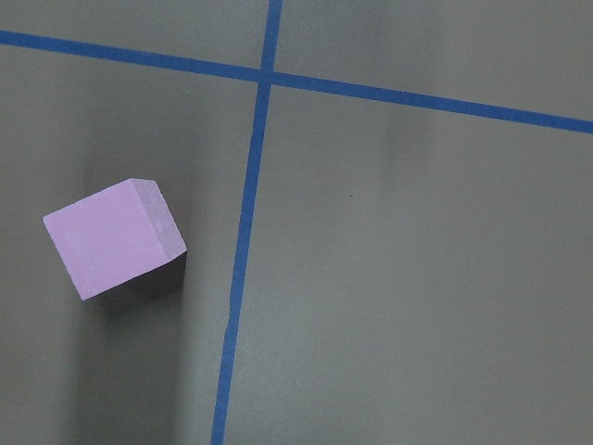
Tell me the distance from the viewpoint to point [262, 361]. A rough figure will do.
355 millimetres
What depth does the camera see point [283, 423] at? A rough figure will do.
361 millimetres
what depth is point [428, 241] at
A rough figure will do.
356 millimetres
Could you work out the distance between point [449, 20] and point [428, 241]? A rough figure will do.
179 millimetres
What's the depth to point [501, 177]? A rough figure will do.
355 millimetres
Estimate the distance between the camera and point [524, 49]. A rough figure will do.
348 millimetres
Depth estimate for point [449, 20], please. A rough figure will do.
342 millimetres
